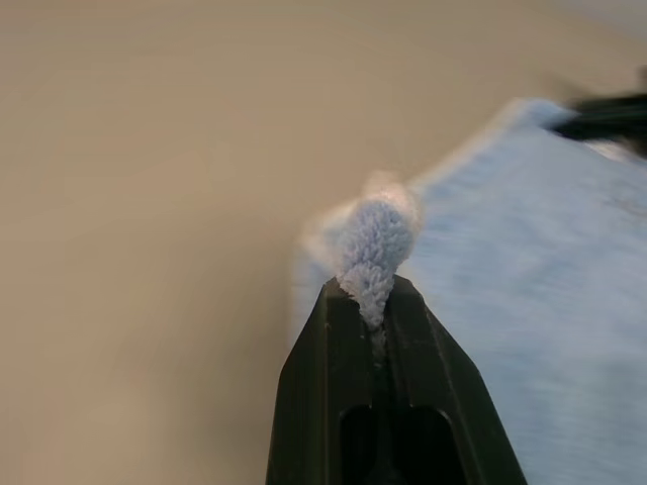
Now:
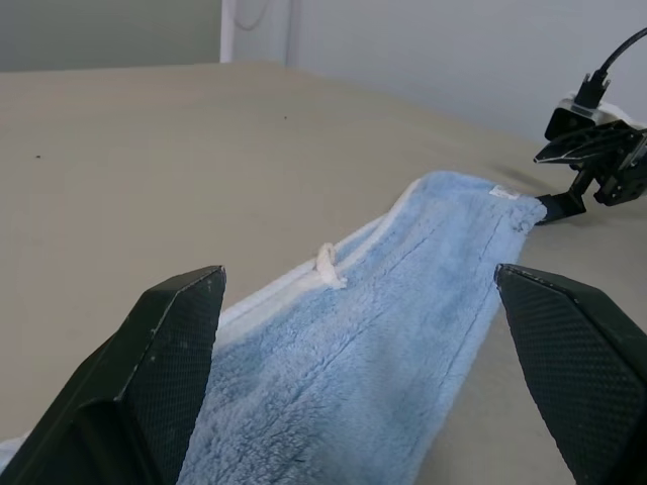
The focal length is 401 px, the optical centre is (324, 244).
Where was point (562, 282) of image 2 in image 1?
on the gripper
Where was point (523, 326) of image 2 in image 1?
on the gripper
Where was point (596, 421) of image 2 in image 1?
on the gripper
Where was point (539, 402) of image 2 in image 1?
on the gripper
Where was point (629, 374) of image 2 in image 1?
on the gripper
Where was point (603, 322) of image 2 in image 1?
on the gripper
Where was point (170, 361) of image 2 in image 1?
on the gripper
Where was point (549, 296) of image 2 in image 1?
on the gripper
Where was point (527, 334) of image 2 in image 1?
on the gripper
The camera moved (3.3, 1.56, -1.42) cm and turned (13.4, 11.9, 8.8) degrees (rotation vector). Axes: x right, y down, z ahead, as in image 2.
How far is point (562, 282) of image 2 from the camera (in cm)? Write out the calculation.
In image 1: it moves with the camera, so can't triangulate
Depth by eye ~ 8.1 cm
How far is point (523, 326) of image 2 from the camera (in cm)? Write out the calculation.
In image 1: it moves with the camera, so can't triangulate
Depth by eye ~ 9.2 cm
